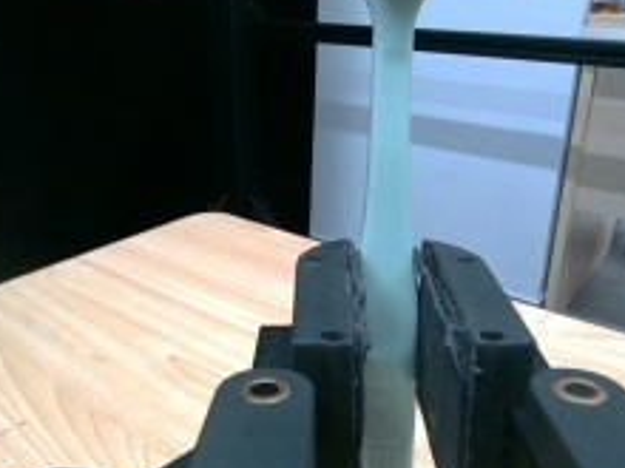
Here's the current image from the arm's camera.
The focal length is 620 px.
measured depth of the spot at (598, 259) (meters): 1.75
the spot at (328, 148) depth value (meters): 1.66
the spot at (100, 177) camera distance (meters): 1.54
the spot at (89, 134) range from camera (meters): 1.48
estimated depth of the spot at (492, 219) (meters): 1.46
